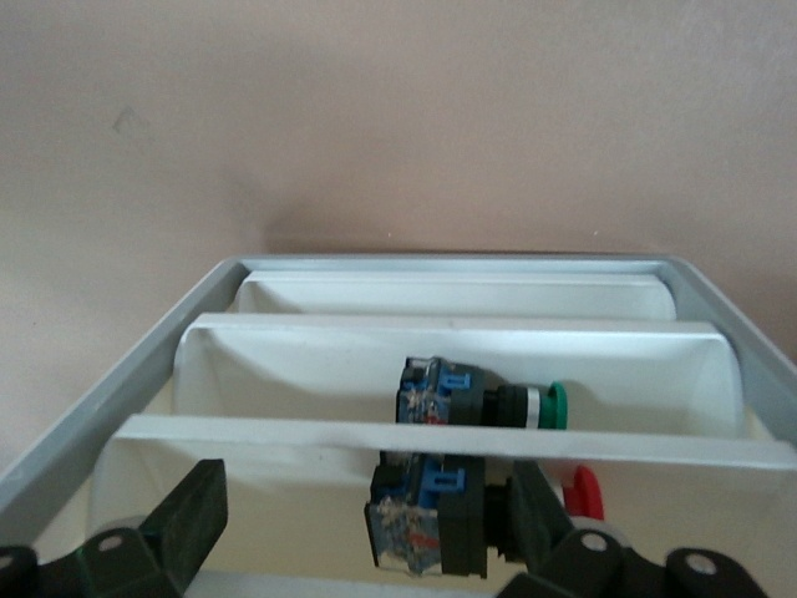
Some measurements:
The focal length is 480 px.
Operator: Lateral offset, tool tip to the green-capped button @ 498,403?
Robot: 5.4 cm right.
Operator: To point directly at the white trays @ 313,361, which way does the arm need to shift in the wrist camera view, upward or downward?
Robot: Up.
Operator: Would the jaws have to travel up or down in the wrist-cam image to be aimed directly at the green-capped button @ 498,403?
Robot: Up.
